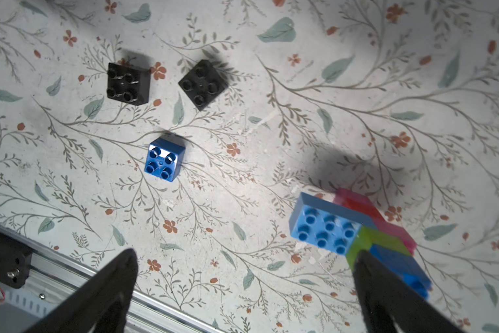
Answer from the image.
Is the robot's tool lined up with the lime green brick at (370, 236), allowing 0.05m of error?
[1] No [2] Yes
1
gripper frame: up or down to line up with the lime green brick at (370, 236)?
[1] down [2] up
1
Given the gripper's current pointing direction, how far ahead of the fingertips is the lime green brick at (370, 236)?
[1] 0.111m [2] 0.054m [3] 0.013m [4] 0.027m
2
